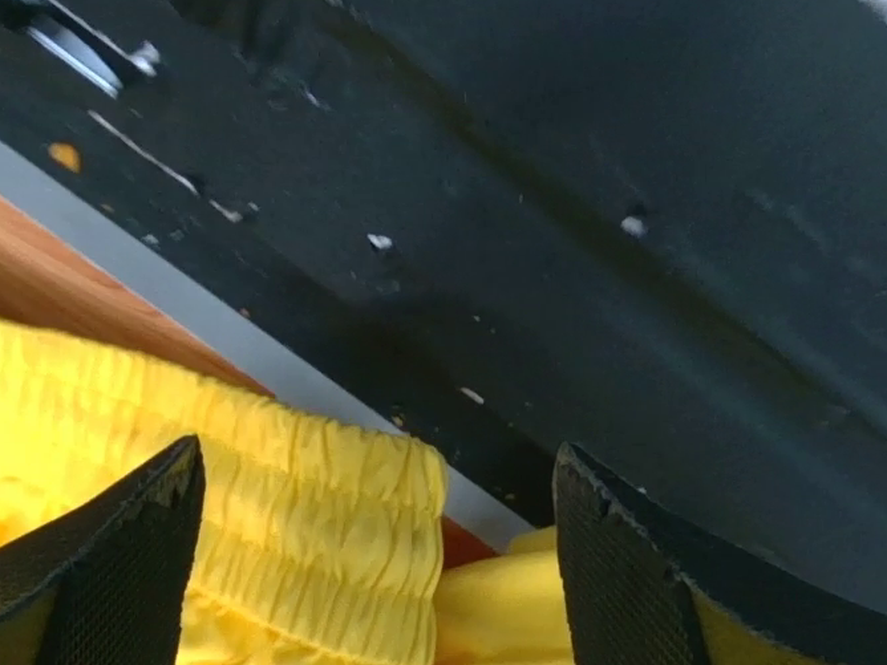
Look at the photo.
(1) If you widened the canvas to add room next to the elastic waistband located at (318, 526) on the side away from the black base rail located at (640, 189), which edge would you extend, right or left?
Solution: left
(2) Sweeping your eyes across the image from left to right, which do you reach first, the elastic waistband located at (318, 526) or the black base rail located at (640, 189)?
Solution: the elastic waistband
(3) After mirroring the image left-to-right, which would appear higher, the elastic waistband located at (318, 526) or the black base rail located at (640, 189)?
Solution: the black base rail
